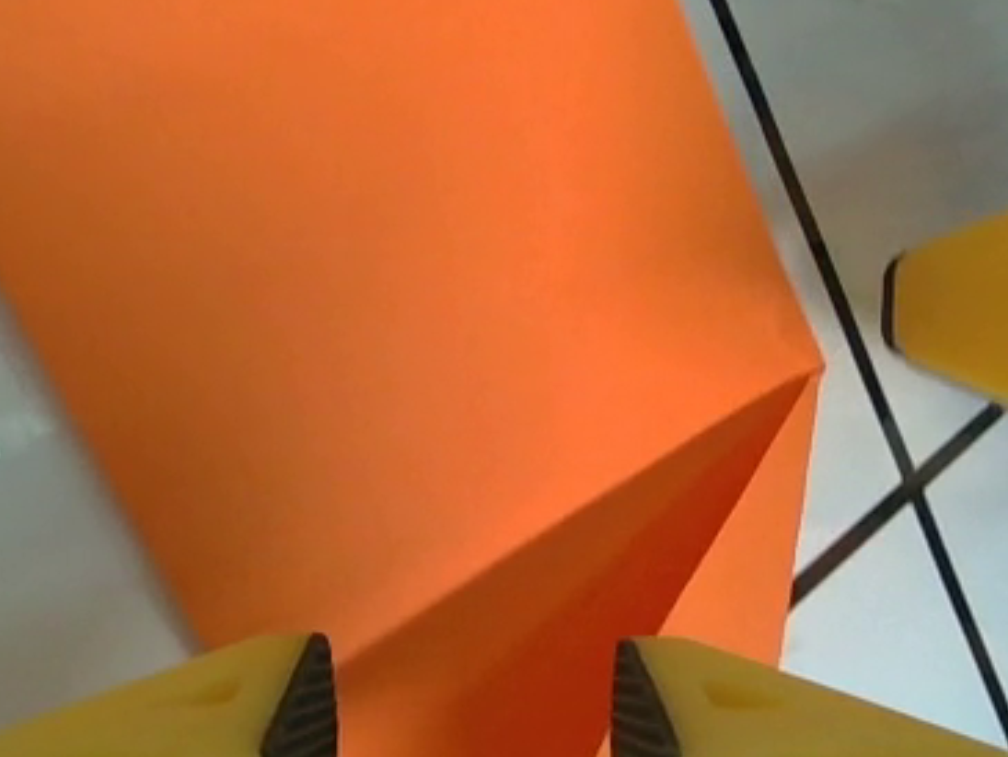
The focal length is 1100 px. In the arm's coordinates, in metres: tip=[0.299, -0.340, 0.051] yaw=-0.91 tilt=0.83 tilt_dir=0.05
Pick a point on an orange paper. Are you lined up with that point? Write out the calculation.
Orange paper: pixel (318, 131)
Spot straight below the gripper: (294, 638)
Gap right in the picture ≈ -0.001 m
Gap up in the picture ≈ 0.060 m
Picture right, in the arm's axes = (cos(yaw), sin(yaw)) = (cos(-0.91), sin(-0.91)) = (0.614, -0.790)
Picture up, in the arm's axes = (-sin(yaw), cos(yaw)) = (0.790, 0.614)
Move = gap right * picture right + gap up * picture up = -0.001 * (0.614, -0.790) + 0.060 * (0.790, 0.614) = (0.047, 0.038) m
Target = tip + move = (0.299, -0.340) + (0.047, 0.038) = (0.346, -0.302) m
Length of the move = sqrt(0.047^2 + 0.038^2) = 0.060 m
Lined up (within 0.02 m)? 0.060 >= 0.02, so no
